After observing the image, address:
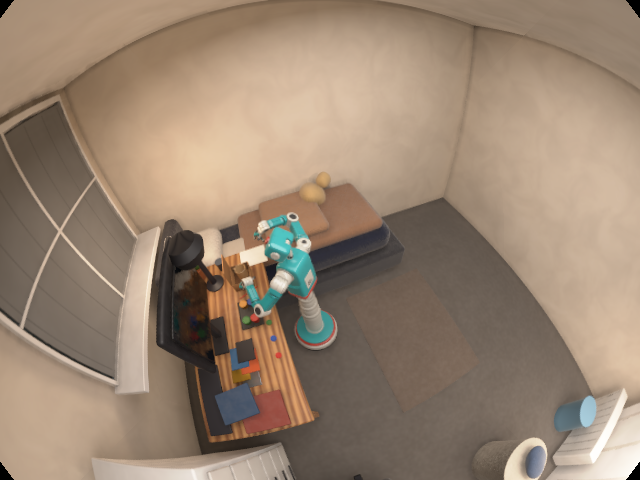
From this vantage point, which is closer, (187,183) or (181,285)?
(181,285)

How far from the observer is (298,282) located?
1306 millimetres

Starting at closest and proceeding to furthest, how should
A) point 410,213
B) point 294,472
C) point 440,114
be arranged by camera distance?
point 294,472, point 440,114, point 410,213

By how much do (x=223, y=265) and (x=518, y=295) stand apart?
314.5 centimetres

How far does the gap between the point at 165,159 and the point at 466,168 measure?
11.380ft

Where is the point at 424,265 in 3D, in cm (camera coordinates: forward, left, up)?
(253.2, -121.4, -29.6)

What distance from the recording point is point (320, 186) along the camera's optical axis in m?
2.222

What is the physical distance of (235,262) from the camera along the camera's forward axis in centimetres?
183.0

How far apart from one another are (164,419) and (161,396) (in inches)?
7.98

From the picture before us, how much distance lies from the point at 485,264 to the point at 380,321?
1591 millimetres

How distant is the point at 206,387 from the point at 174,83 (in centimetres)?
211.5

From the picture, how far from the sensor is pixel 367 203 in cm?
224.2

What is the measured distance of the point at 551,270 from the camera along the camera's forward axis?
66.99 inches

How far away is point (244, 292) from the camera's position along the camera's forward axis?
5.352ft

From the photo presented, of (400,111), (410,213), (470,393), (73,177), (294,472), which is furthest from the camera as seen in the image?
(410,213)

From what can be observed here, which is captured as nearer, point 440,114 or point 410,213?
point 440,114

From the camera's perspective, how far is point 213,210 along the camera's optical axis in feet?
7.033

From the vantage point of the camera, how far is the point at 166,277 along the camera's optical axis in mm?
925

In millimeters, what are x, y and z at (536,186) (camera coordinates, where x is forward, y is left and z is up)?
(1692, -2302, 569)

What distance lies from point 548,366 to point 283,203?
342.3 centimetres

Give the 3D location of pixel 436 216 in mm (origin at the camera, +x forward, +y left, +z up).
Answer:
(3057, -1663, 336)

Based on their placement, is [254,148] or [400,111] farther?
[400,111]

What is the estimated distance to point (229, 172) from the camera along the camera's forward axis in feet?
6.379
